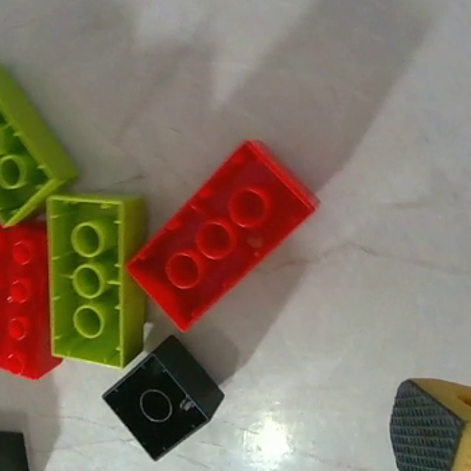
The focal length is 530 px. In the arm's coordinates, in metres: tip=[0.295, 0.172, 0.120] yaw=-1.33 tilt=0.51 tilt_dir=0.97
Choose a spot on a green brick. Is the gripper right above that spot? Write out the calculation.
Green brick: at (96, 277)
Where the gripper would land: (286, 282)
Gap right in the image ≈ -0.071 m
Gap up in the image ≈ 0.000 m
Image right, in the arm's axes = (cos(yaw), sin(yaw)) = (cos(-1.33), sin(-1.33)) = (0.238, -0.971)
Image up, in the arm's axes = (-sin(yaw), cos(yaw)) = (0.971, 0.238)
Move = gap right × image right + gap up × image up = -0.071 × (0.238, -0.971) + 0.000 × (0.971, 0.238) = (-0.017, 0.069) m
New position = tip + move = (0.295, 0.172) + (-0.017, 0.069) = (0.278, 0.241) m
Length of the move = √((-0.017)² + 0.069²) = 0.071 m
Lined up (within 0.02 m)? 0.071 ≥ 0.02, so no
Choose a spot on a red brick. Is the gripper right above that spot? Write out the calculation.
Red brick: at (220, 233)
Where the gripper would land: (286, 282)
Gap right in the image ≈ -0.020 m
Gap up in the image ≈ 0.019 m
Image right, in the arm's axes = (cos(yaw), sin(yaw)) = (cos(-1.33), sin(-1.33)) = (0.238, -0.971)
Image up, in the arm's axes = (-sin(yaw), cos(yaw)) = (0.971, 0.238)
Move = gap right × image right + gap up × image up = -0.020 × (0.238, -0.971) + 0.019 × (0.971, 0.238) = (0.014, 0.024) m
New position = tip + move = (0.295, 0.172) + (0.014, 0.024) = (0.309, 0.196) m
Length of the move = √(0.014² + 0.024²) = 0.028 m
Lined up (within 0.02 m)? 0.028 ≥ 0.02, so no
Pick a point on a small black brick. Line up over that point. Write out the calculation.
Small black brick: at (163, 396)
Where the gripper would land: (286, 282)
Gap right in the image ≈ -0.042 m
Gap up in the image ≈ -0.041 m
Image right, in the arm's axes = (cos(yaw), sin(yaw)) = (cos(-1.33), sin(-1.33)) = (0.238, -0.971)
Image up, in the arm's axes = (-sin(yaw), cos(yaw)) = (0.971, 0.238)
Move = gap right × image right + gap up × image up = -0.042 × (0.238, -0.971) + (-0.041) × (0.971, 0.238) = (-0.050, 0.031) m
New position = tip + move = (0.295, 0.172) + (-0.050, 0.031) = (0.245, 0.203) m
Length of the move = √((-0.050)² + 0.031²) = 0.059 m
Lined up before moving (within 0.02 m)? 0.059 ≥ 0.02, so no
